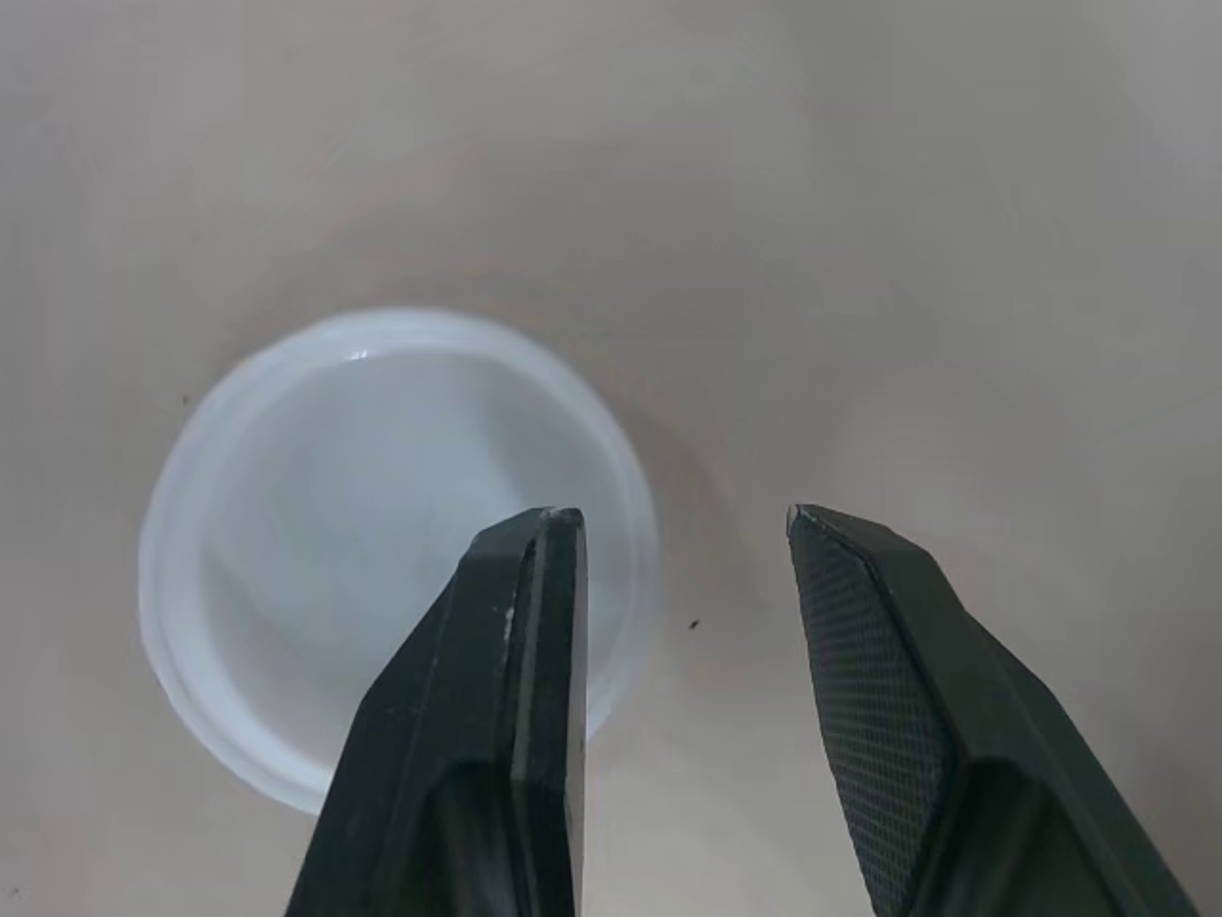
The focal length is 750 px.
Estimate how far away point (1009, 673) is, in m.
0.064
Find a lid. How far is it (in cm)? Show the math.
Pixel: (344, 497)
Edges: (140, 616), (645, 476)
Size in the image = sqrt((645 - 140)^2 + (616 - 476)^2) = 524 px
Actual size ≈ 6.8 cm
Depth = focal length * actual size / size in the image = 750 * 6.8 / 524 = 9.7 cm
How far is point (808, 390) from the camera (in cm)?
10.3
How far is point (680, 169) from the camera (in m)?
0.107
